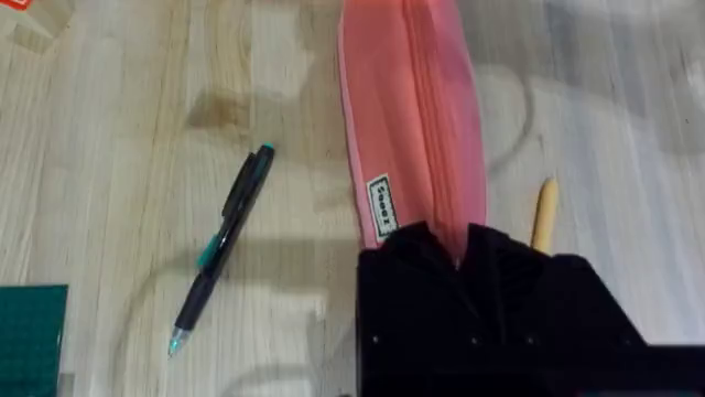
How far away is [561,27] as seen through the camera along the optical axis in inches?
12.47

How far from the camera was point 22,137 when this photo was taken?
27.3cm

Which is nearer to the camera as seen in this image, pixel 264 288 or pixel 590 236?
pixel 264 288

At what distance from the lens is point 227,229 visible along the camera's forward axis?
261 millimetres

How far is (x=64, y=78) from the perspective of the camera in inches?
11.17

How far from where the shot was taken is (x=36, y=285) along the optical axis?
25.3 cm

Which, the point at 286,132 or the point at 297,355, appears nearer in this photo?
the point at 297,355

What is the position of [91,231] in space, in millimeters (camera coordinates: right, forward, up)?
(-168, 262, -19)

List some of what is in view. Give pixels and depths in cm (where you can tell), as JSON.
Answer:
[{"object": "black pen", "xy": [220, 245], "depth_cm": 26.0}, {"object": "bag", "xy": [413, 131]}]

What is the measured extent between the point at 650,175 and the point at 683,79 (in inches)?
3.46

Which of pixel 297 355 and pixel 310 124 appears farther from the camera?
pixel 310 124

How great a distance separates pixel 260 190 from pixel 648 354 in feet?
0.742

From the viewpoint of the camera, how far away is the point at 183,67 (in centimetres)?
29.0

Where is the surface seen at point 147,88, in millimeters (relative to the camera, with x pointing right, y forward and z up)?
(-144, 285, 81)

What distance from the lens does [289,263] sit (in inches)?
10.43

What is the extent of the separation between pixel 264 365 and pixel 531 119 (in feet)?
0.831

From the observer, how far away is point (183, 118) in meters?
0.282

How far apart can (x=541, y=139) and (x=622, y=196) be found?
2.77 inches
